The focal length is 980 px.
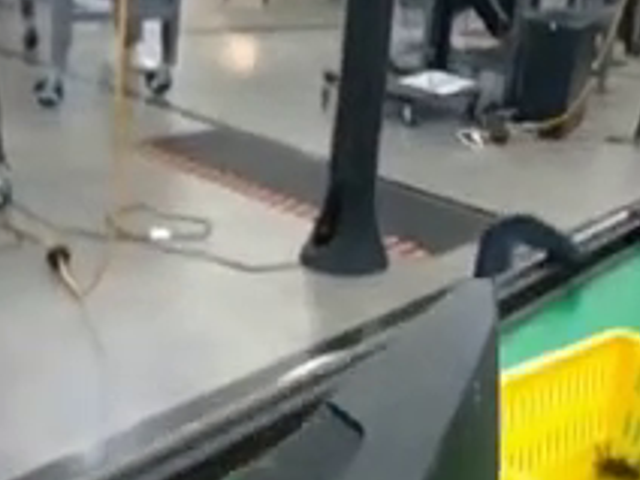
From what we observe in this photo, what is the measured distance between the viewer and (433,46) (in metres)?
4.551

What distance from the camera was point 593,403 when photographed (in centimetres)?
46.6

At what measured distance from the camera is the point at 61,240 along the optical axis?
116.91 inches

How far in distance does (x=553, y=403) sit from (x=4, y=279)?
241.8 cm

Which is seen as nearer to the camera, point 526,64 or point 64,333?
point 64,333

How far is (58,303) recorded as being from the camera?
2.586 metres

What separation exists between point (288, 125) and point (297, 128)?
5.6 cm

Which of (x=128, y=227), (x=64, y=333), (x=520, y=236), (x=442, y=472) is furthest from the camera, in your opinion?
(x=128, y=227)

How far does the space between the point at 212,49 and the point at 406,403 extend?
5.373 m

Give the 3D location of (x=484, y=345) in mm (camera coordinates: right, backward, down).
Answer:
(15, -88, 9)

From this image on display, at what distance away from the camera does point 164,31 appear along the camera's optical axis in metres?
4.492

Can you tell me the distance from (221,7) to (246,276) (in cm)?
363.9

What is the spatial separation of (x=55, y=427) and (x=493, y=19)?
3364 millimetres

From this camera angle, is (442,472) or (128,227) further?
(128,227)

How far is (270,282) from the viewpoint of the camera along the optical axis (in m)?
2.793

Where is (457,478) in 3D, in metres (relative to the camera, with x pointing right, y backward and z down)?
(0.010, -0.072, 0.017)

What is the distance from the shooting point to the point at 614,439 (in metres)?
0.467

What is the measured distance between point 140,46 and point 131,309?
2330 mm

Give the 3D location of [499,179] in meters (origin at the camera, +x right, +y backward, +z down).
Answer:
(0.705, -3.766, -0.236)

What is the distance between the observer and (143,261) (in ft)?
9.420

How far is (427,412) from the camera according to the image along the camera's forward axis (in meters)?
0.075

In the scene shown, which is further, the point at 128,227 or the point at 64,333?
the point at 128,227

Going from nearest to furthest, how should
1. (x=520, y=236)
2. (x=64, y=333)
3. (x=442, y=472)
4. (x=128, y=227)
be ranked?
(x=442, y=472) < (x=520, y=236) < (x=64, y=333) < (x=128, y=227)
